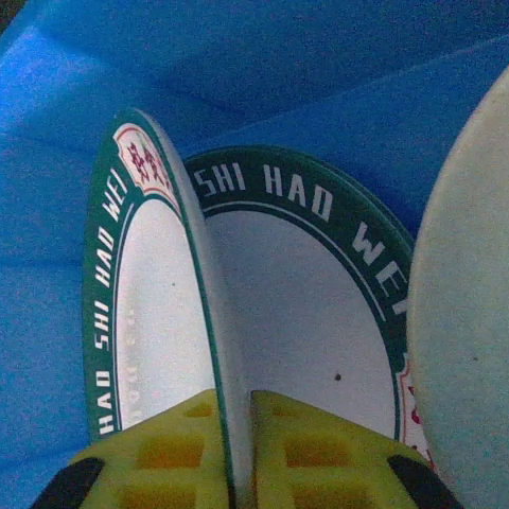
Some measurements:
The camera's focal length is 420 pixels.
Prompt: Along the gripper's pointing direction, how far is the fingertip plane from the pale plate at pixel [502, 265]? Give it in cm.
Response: 0.9 cm.

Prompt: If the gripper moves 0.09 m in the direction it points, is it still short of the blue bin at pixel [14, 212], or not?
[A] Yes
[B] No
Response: A

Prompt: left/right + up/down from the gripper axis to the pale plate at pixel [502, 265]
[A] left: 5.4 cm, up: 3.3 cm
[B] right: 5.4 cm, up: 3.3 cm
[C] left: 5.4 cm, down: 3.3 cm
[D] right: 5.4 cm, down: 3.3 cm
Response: B

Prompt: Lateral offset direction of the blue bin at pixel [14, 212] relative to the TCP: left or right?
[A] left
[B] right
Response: A

